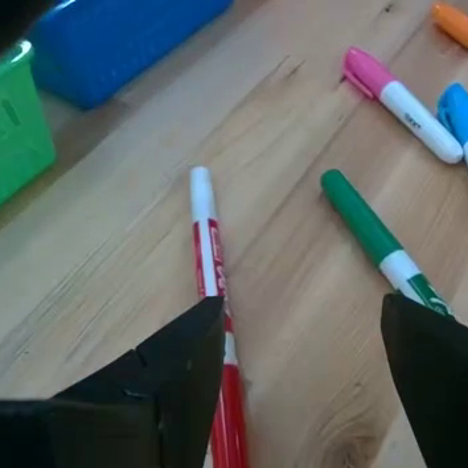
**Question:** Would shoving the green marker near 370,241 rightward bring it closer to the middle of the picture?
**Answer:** no

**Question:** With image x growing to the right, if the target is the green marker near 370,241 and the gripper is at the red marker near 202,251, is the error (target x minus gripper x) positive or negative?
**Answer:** positive

